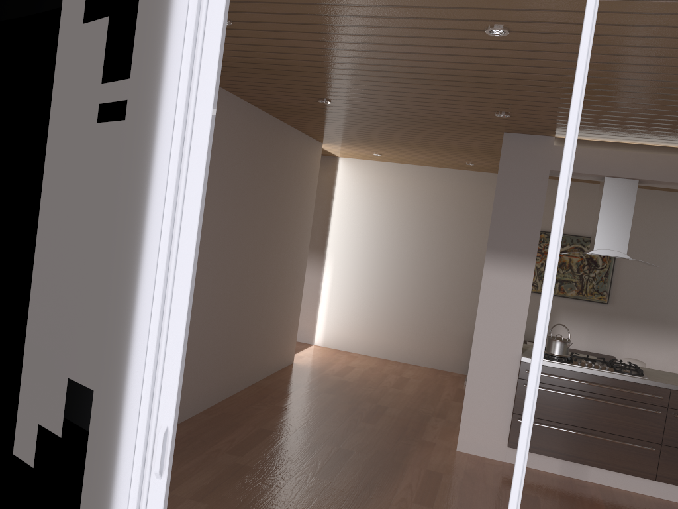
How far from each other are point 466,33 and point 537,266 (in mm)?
5408

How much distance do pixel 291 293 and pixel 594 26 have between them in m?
5.53

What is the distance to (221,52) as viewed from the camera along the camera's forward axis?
5.91ft

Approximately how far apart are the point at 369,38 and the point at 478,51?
0.54 meters

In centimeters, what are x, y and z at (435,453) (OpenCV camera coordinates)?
(80, 164, 485)

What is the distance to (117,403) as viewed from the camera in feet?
6.15

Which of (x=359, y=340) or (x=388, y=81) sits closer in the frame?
(x=388, y=81)

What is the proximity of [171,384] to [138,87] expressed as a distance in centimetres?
94

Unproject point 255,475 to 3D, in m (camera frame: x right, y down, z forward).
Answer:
(-0.57, 1.50, 3.99)

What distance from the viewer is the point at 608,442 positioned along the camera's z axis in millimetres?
4578

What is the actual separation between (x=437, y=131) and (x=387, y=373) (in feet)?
11.0

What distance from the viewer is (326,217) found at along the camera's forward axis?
8.36m

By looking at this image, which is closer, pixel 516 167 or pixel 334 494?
pixel 334 494

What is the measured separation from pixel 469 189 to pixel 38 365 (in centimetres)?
657

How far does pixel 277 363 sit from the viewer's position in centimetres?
669

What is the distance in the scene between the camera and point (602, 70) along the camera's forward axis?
115 inches

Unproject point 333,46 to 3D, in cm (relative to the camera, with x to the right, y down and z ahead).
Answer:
(-3, -111, 313)

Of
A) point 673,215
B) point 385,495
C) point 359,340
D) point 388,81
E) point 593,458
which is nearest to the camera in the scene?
point 388,81

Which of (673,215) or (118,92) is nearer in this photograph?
(118,92)

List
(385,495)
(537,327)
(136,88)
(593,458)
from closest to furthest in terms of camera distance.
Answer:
(537,327) → (136,88) → (385,495) → (593,458)

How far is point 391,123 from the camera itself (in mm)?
5147

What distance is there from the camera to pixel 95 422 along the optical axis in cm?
190

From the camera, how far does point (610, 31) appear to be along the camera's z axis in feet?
7.90
